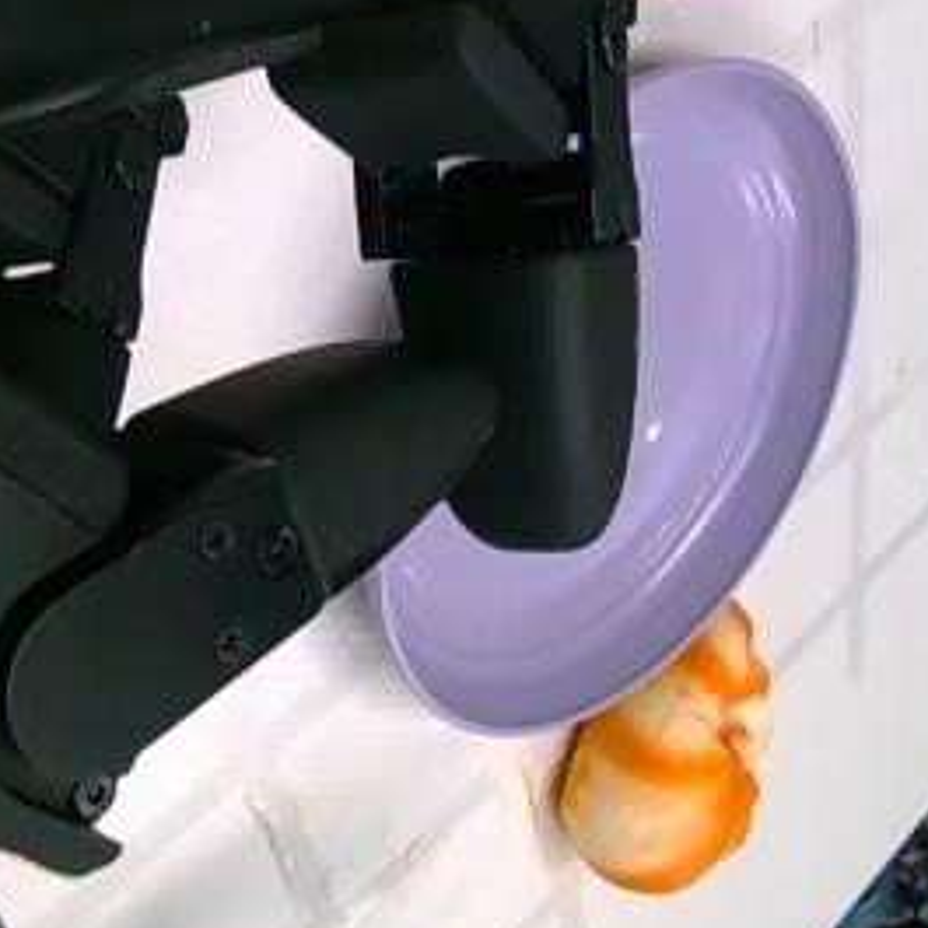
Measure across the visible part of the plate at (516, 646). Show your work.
True size ≈ 20.7 cm
Edge pixels: (483, 729), (814, 100)
Size in the image = sqrt((814 - 483)^2 + (729 - 100)^2) = 711 px
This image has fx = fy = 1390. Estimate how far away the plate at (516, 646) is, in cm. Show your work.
Depth = focal length * true size / size in the image = 1390 * 20.7 / 711 = 40.5 cm
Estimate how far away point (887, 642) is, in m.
0.664
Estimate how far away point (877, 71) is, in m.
0.462
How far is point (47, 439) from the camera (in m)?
0.100
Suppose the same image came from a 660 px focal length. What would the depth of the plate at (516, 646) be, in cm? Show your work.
Depth = focal length * true size / size in the image = 660 * 20.7 / 711 = 19.2 cm
